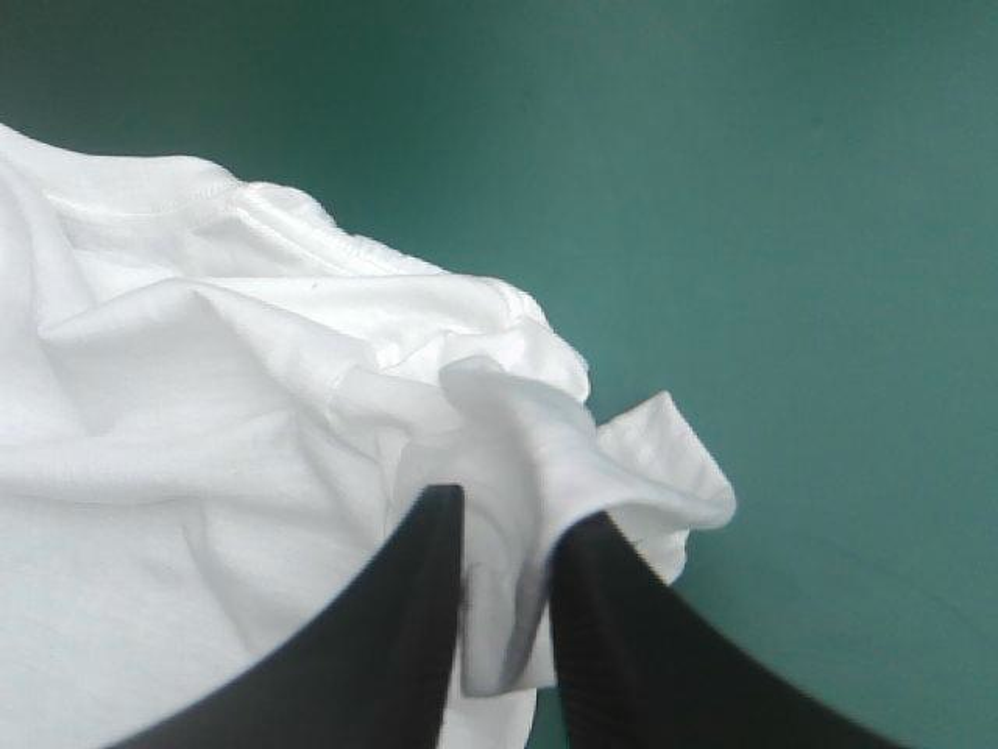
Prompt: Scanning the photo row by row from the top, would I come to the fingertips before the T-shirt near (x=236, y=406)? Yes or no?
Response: No.

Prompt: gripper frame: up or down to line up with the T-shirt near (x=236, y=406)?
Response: Down.

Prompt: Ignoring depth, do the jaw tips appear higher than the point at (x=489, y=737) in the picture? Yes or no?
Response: Yes.

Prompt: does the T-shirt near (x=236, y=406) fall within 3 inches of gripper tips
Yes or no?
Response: No.

